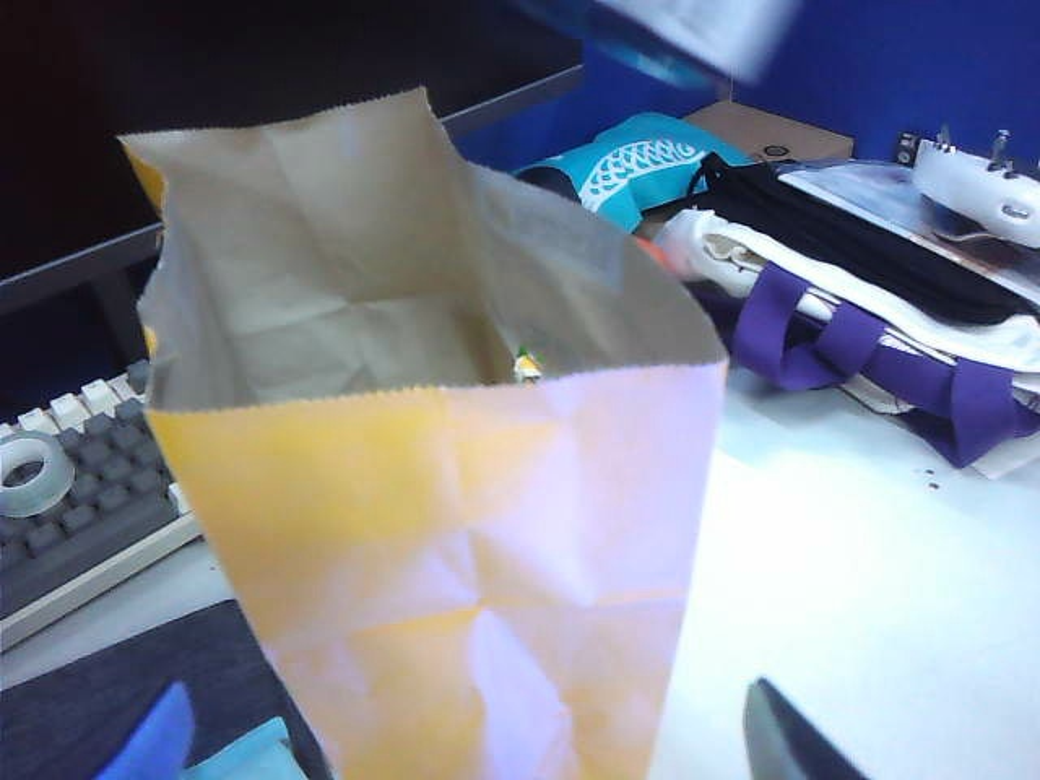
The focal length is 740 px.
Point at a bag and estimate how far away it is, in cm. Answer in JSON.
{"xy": [452, 543], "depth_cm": 14.5}
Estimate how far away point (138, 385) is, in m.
0.48
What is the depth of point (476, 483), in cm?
13.4
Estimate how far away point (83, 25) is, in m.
0.31
